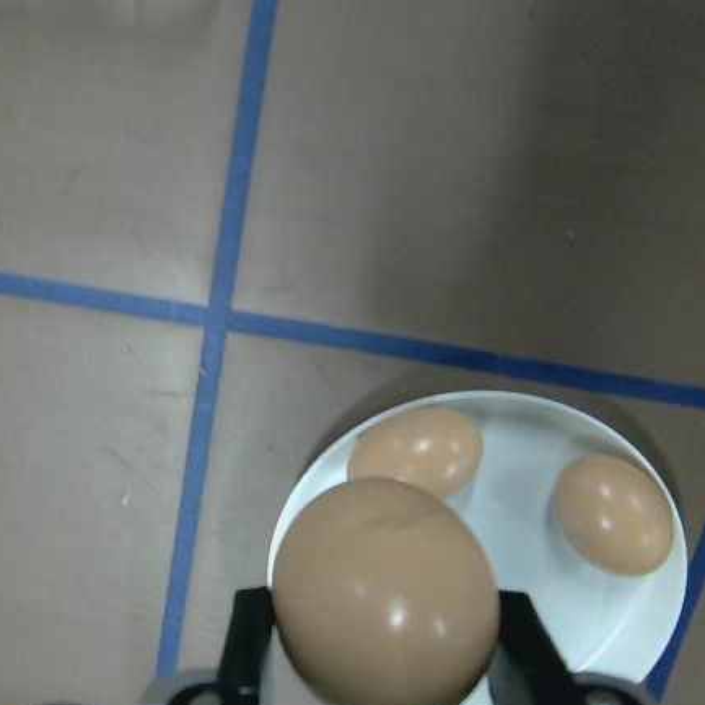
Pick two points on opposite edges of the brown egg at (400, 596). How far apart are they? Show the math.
Actual size ≈ 4.0 cm
Opposite edges: (282, 636), (489, 567)
Apparent size = √((489 - 282)² + (636 - 567)²) = 218 px
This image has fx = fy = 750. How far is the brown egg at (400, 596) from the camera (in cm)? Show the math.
Distance from the camera = focal length × actual size / apparent size = 750 × 4.0 / 218 = 13.8 cm
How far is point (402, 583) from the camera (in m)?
0.128
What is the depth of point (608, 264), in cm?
31.3
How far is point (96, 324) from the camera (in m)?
0.334
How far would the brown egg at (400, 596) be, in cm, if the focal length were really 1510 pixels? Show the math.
Distance from the camera = focal length × actual size / apparent size = 1510 × 4.0 / 218 = 27.7 cm
